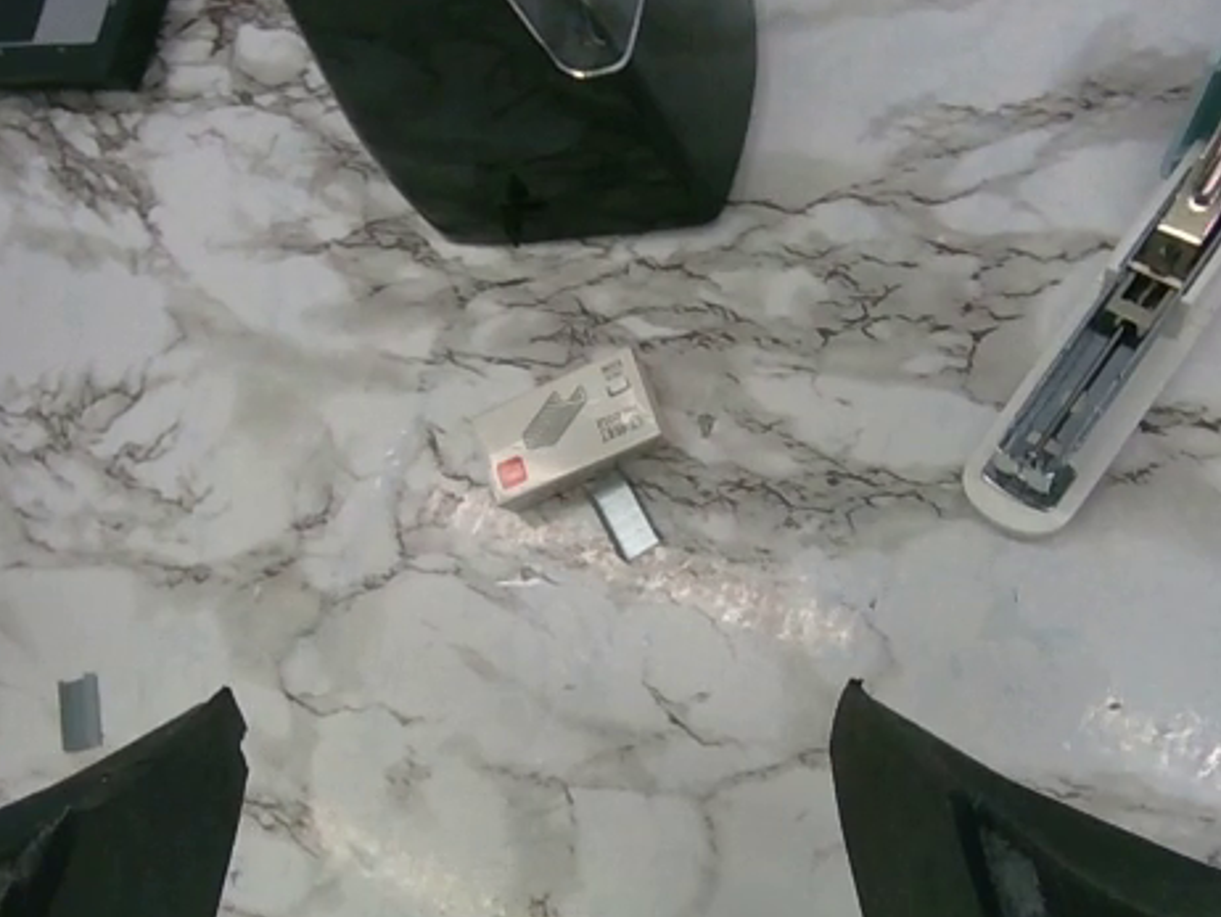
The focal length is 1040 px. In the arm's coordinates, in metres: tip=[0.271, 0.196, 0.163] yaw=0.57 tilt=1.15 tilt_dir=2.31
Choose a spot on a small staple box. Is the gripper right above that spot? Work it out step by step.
Small staple box: pixel (566, 434)
Where the gripper would land: (750, 779)
Gap right in the image ~ -0.046 m
Gap up in the image ~ 0.101 m
Image right, in the arm's axes = (cos(yaw), sin(yaw)) = (cos(0.57), sin(0.57)) = (0.842, 0.540)
Image up, in the arm's axes = (-sin(yaw), cos(yaw)) = (-0.540, 0.842)
Move = gap right * image right + gap up * image up = -0.046 * (0.842, 0.540) + 0.101 * (-0.540, 0.842) = (-0.093, 0.060) m
Goal = tip + move = (0.271, 0.196) + (-0.093, 0.060) = (0.178, 0.256) m
Length of the move = sqrt((-0.093)**2 + 0.060**2) = 0.111 m
Lined up (within 0.02 m)? 0.111 >= 0.02, so no
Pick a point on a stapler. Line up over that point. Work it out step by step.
Stapler: pixel (1166, 292)
Where the gripper would land: (750, 779)
Gap right in the image ~ 0.113 m
Gap up in the image ~ 0.110 m
Image right, in the arm's axes = (cos(yaw), sin(yaw)) = (cos(0.57), sin(0.57)) = (0.842, 0.540)
Image up, in the arm's axes = (-sin(yaw), cos(yaw)) = (-0.540, 0.842)
Move = gap right * image right + gap up * image up = 0.113 * (0.842, 0.540) + 0.110 * (-0.540, 0.842) = (0.036, 0.154) m
Goal = tip + move = (0.271, 0.196) + (0.036, 0.154) = (0.307, 0.350) m
Length of the move = sqrt(0.036**2 + 0.154**2) = 0.158 m
Lined up before moving (within 0.02 m)? 0.158 >= 0.02, so no
